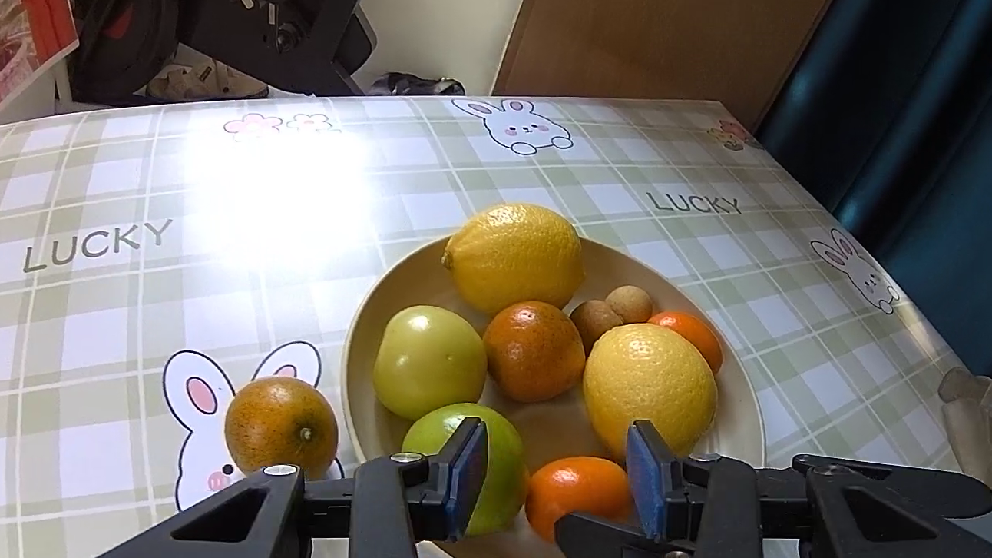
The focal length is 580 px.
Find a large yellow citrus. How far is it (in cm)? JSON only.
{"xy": [641, 372], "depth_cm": 22.2}
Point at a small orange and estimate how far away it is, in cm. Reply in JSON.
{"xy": [594, 486], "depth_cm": 19.3}
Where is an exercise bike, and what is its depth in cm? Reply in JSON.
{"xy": [287, 24], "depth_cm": 81.8}
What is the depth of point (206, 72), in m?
1.002
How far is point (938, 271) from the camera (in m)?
0.465
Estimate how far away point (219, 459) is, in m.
0.190
